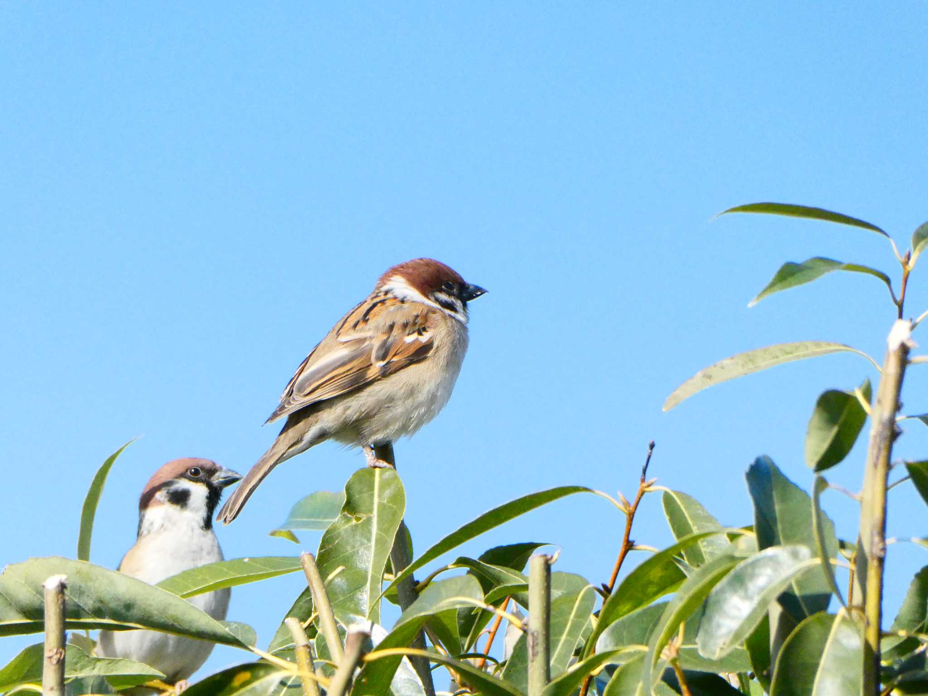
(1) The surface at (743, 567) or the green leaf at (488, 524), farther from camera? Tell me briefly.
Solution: Looks like the green leaf at (488, 524).
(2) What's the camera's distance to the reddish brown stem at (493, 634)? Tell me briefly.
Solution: Approximately 57.3 cm.
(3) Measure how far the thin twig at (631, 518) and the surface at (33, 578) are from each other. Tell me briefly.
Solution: The distance is about 20.9 cm.
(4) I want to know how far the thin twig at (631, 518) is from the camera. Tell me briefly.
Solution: It's about 56.1 cm away.
